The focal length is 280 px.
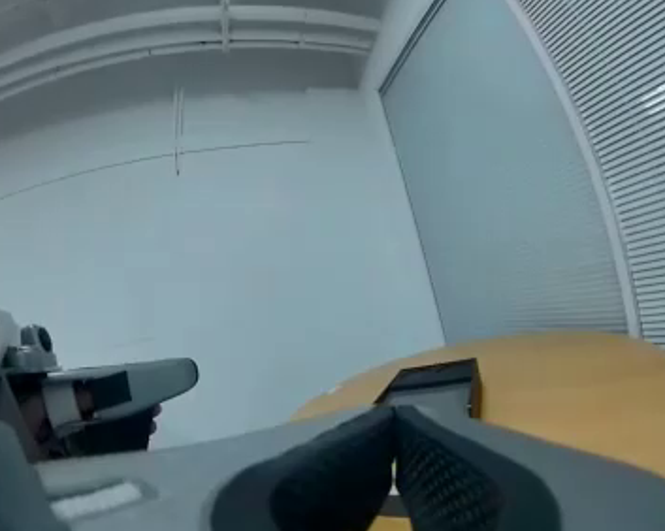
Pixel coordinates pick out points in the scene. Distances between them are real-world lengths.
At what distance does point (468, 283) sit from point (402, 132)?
1.038m

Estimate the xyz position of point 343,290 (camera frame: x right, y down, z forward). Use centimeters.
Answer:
(6.9, 16.1, 180.0)

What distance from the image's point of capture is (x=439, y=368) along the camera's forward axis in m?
0.641

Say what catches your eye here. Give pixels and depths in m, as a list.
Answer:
- container (430, 385): 0.580 m

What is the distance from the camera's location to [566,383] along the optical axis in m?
0.457

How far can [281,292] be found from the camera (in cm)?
173.6

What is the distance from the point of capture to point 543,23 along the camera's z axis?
638 millimetres

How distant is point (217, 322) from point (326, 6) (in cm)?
256.3

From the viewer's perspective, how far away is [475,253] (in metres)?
1.234

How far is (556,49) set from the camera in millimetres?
628

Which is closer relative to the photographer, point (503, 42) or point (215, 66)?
point (503, 42)

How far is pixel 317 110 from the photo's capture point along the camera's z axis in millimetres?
2029

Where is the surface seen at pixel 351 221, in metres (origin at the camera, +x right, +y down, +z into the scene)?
(0.121, -0.298, 1.901)

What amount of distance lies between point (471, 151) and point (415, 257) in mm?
783

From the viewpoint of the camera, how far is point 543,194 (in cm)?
82.7

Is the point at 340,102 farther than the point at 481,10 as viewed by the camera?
Yes

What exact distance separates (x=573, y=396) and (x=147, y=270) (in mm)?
1996

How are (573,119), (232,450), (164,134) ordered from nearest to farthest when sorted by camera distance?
(232,450)
(573,119)
(164,134)
